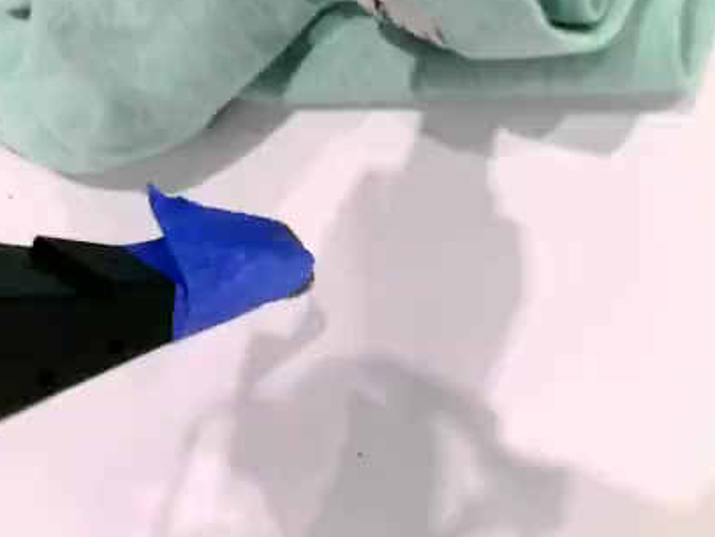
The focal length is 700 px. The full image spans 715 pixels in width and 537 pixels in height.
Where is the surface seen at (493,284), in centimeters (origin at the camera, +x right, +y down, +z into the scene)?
(2.5, 0.3, 12.8)

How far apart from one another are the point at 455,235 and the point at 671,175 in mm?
38

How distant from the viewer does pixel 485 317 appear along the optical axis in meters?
0.13

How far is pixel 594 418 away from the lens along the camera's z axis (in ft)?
0.38

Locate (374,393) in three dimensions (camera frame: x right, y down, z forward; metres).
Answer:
(0.003, 0.025, 0.138)

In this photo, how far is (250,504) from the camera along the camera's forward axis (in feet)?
0.50

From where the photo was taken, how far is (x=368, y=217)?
0.14 metres

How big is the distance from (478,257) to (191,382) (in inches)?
3.08

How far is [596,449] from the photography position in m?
0.12

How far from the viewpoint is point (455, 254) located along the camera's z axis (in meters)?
0.13

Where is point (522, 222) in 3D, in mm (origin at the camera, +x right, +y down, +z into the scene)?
(30, -8, 127)

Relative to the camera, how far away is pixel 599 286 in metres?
0.12

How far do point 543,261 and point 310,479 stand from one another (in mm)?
66

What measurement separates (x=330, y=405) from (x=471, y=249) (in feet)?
0.14

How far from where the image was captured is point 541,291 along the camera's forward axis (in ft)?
0.40

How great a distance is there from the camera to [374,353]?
139mm
